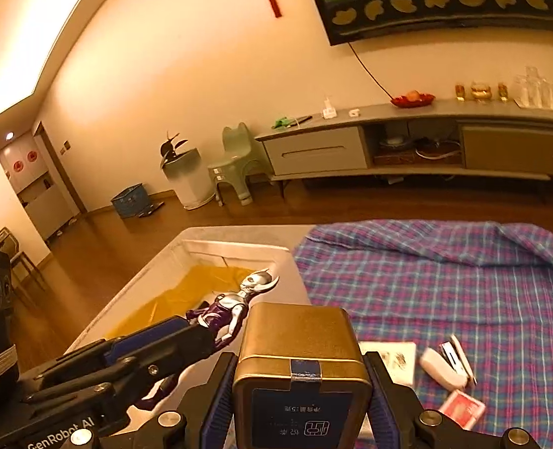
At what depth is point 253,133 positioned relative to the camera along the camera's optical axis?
7.172ft

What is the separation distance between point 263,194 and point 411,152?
1107 mm

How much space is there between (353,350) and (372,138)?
158.7 centimetres

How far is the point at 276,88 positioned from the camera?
74.71 inches

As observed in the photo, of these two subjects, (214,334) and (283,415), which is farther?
(214,334)

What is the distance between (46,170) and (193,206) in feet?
13.148

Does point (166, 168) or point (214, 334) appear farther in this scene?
point (166, 168)

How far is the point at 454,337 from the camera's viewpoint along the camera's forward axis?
0.876 feet

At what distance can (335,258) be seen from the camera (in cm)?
50.5

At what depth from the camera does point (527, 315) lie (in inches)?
10.39

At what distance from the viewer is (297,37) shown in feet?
5.334

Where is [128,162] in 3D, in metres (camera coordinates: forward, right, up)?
(3.215, -1.668, 0.764)

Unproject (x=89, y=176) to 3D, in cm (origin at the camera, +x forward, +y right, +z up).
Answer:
(398.2, -276.4, 82.2)

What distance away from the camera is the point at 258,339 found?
0.106 meters

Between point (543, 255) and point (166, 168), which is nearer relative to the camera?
point (543, 255)

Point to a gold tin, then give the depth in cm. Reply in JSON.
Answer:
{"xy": [302, 381], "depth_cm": 8.7}

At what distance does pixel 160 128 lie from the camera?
266.0 centimetres

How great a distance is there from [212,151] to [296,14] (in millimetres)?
1306
